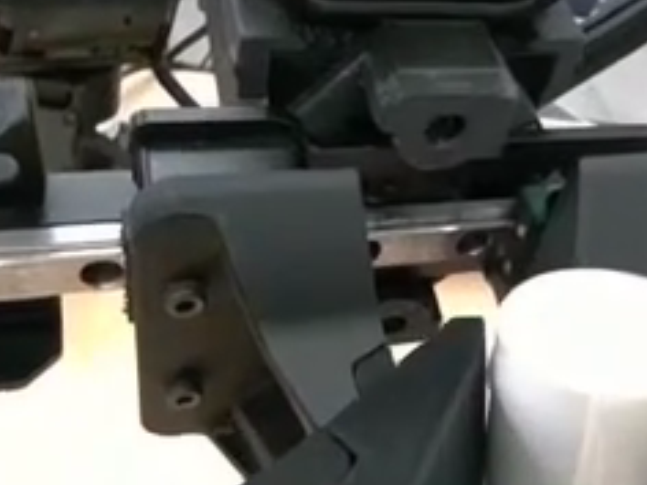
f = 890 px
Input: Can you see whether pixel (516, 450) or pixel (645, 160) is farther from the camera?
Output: pixel (645, 160)
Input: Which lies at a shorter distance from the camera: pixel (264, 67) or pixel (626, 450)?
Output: pixel (626, 450)
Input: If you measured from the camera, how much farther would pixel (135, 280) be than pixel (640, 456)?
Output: approximately 41 mm
